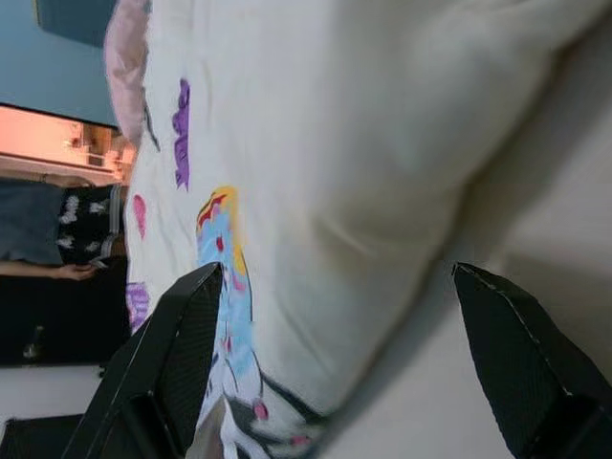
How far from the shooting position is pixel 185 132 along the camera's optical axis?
1.100 ft

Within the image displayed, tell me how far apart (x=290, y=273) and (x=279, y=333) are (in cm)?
2.8

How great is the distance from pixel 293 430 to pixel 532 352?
126 millimetres

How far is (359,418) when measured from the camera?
0.153 meters

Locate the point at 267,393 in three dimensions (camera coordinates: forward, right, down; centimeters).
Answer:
(16.3, -1.6, 7.1)

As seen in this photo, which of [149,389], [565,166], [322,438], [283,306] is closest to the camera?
[149,389]

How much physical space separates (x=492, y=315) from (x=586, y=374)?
0.88 inches

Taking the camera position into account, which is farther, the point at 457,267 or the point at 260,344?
the point at 260,344

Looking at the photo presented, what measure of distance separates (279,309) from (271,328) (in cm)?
1.3

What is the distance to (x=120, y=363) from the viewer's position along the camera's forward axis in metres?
0.071

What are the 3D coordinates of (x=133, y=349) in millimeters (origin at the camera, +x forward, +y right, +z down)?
(73, -33, 23)

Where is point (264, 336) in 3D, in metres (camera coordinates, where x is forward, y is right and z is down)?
(0.150, -0.016, 0.043)

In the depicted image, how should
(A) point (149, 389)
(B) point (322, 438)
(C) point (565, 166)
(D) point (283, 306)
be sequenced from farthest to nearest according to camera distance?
(B) point (322, 438) → (D) point (283, 306) → (C) point (565, 166) → (A) point (149, 389)

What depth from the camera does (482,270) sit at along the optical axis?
0.328 feet

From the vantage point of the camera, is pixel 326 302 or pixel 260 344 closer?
pixel 326 302

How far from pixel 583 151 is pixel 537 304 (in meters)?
0.037

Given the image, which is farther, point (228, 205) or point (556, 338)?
point (228, 205)

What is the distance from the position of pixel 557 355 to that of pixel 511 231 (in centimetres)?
4.1

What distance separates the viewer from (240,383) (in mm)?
175

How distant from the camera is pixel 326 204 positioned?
3.84 inches

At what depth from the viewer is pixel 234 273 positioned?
0.181m

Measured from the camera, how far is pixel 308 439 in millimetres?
173

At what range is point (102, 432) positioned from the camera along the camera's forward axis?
2.37 inches
